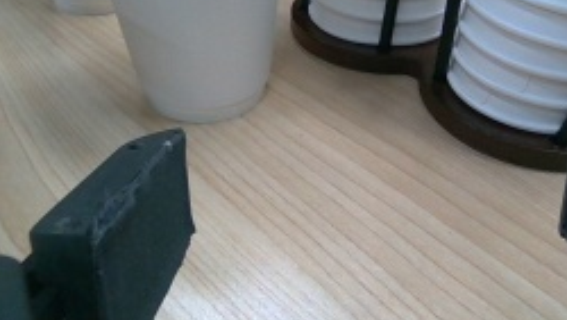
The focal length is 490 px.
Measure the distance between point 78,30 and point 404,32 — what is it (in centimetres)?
19.2

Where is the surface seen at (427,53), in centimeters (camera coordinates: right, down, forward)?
(8.0, -5.9, 26.3)

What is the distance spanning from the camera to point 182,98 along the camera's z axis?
0.226 metres

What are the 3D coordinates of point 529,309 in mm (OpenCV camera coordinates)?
(83, 50, 162)

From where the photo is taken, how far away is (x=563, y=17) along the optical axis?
17.5 cm

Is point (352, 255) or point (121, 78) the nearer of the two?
point (352, 255)

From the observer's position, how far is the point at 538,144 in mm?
205

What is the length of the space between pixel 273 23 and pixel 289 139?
0.174 feet

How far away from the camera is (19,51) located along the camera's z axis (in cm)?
28.4

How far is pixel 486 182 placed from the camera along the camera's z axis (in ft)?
0.676

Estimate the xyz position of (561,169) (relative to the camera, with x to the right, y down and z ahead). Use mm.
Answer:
(123, 4, 207)

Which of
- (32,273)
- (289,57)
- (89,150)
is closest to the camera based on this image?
(32,273)

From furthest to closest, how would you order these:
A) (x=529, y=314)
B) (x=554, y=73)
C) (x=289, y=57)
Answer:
(x=289, y=57), (x=554, y=73), (x=529, y=314)

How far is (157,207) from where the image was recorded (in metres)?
0.084

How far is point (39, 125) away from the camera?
0.235 meters

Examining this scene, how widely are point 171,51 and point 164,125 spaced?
0.042 metres

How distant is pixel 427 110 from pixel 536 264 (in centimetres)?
9.5

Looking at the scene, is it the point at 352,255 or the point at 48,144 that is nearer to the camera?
the point at 352,255

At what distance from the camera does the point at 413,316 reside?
161mm

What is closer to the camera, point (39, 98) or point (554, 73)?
point (554, 73)

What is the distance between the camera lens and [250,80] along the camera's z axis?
229mm

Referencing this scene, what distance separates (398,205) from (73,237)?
151 mm

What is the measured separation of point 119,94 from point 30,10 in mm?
119
